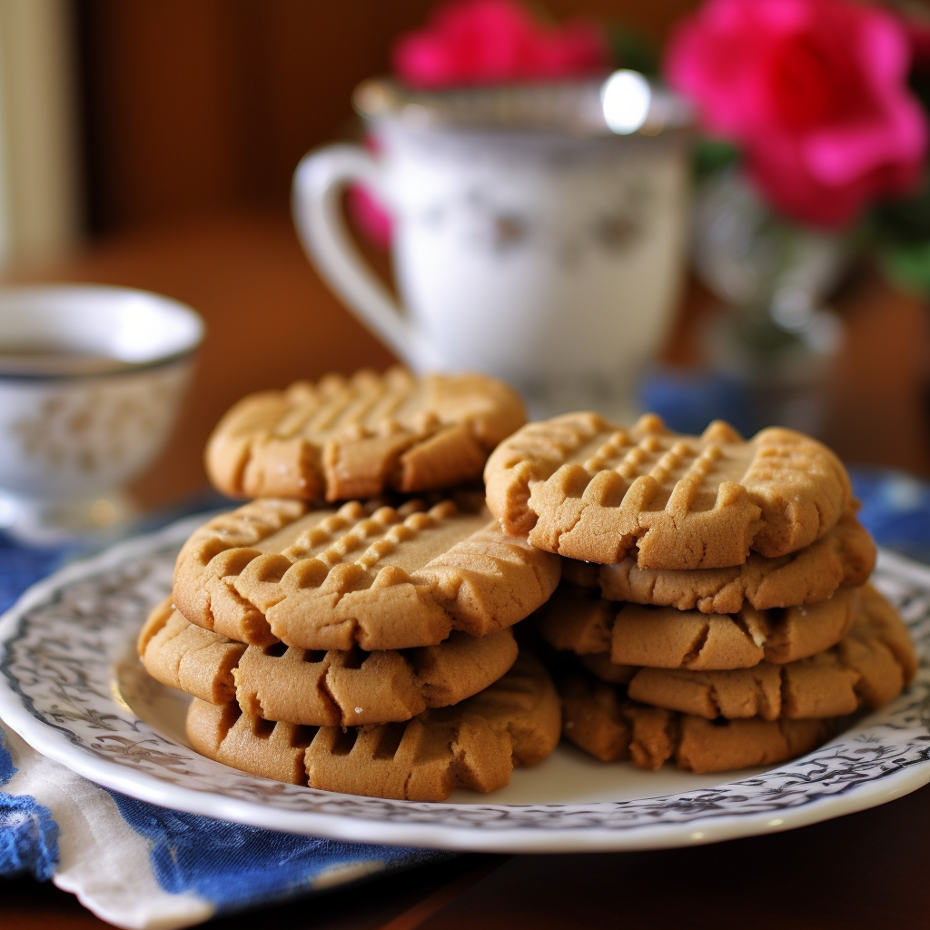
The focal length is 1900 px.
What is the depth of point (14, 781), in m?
0.34
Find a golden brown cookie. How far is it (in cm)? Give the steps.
Position in the image: (356, 575)
Edge pixels: (175, 575), (557, 575)
Span in pixels = 557 - 175 = 382 px
True span: about 6.8 cm
Distance = focal length * true span / span in pixels = 1900 * 6.8 / 382 = 33.8 cm
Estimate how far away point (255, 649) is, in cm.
33.7
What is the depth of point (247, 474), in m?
0.38
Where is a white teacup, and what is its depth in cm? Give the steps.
Position in the image: (510, 247)
Edge pixels: (296, 189), (678, 292)
Span in pixels = sqrt((678 - 296)^2 + (292 - 189)^2) = 396 px
True span: about 10.6 cm
Distance = focal length * true span / span in pixels = 1900 * 10.6 / 396 = 50.9 cm
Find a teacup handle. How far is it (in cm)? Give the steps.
Position in the image: (343, 251)
Edge pixels: (310, 153), (416, 371)
Span in pixels = sqrt((416 - 310)^2 + (371 - 153)^2) = 242 px
True span: about 6.8 cm
Distance = focal length * true span / span in pixels = 1900 * 6.8 / 242 = 53.4 cm
